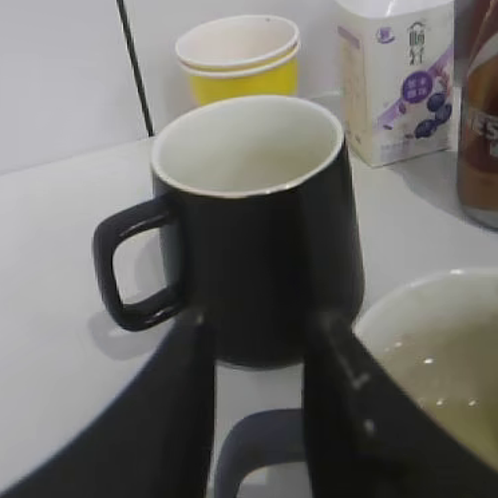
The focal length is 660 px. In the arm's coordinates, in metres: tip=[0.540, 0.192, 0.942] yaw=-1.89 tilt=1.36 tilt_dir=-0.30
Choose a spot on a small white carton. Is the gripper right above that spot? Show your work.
Small white carton: pixel (395, 51)
Spot straight below the gripper: below the picture
Offset right in the picture ≈ 0.075 m
Offset up in the picture ≈ 0.267 m
Picture right, in the arm's axes = (cos(yaw), sin(yaw)) = (cos(-1.89), sin(-1.89)) = (-0.314, -0.949)
Picture up, in the arm's axes = (-sin(yaw), cos(yaw)) = (0.949, -0.314)
Move = offset right * picture right + offset up * picture up = 0.075 * (-0.314, -0.949) + 0.267 * (0.949, -0.314) = (0.230, -0.155) m
Goal = tip + move = (0.540, 0.192) + (0.230, -0.155) = (0.770, 0.037) m
Length of the move = sqrt(0.230^2 + (-0.155)^2) = 0.277 m
Lined up (within 0.02 m)? 0.277 >= 0.02, so no
